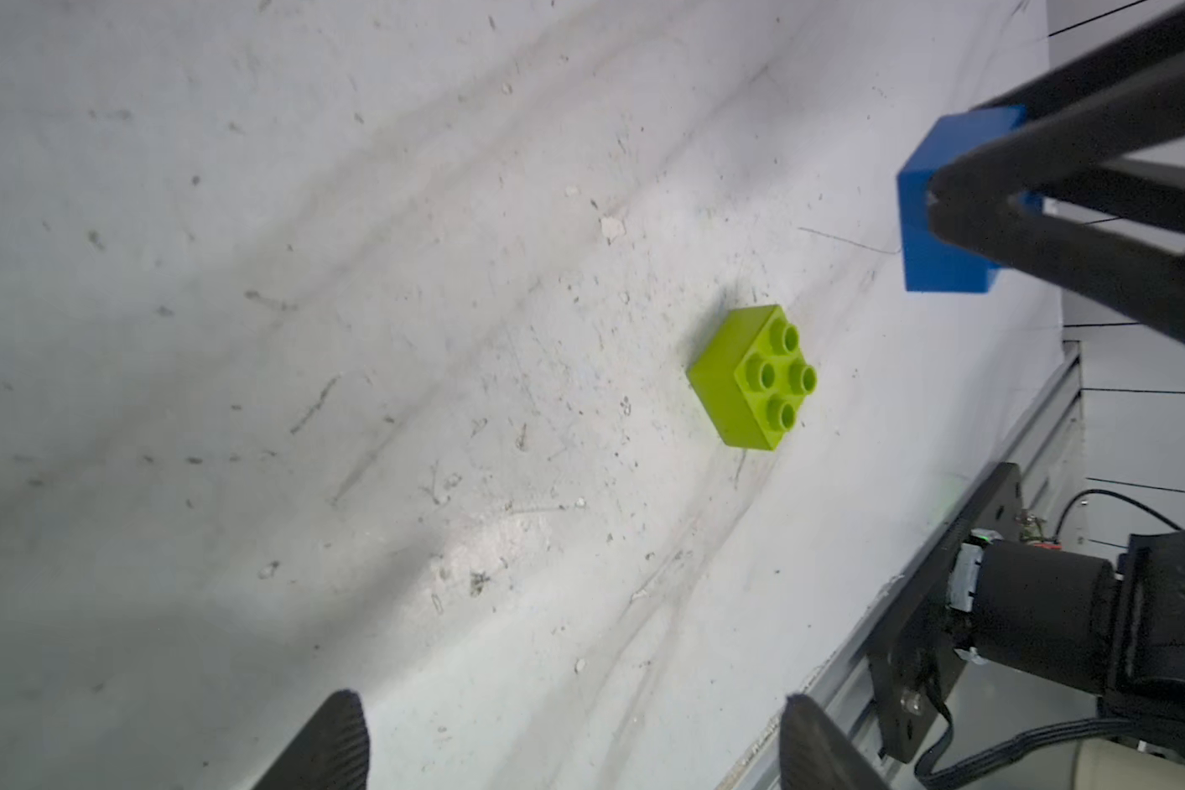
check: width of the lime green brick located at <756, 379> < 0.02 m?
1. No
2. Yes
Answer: 1
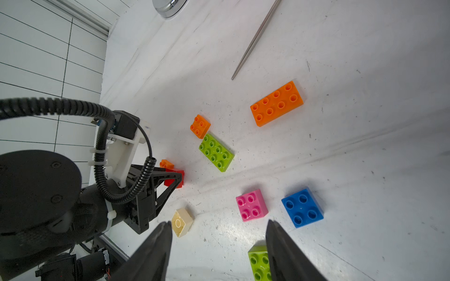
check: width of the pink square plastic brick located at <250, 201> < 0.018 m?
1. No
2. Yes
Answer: 1
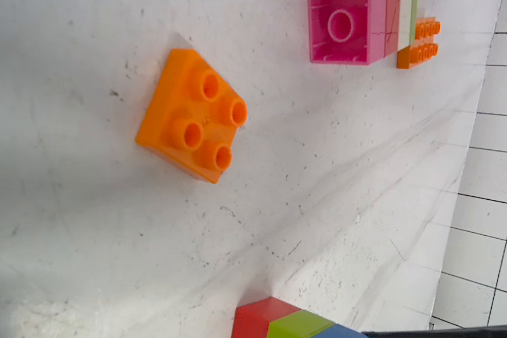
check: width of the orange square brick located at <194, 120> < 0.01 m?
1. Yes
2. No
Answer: 2
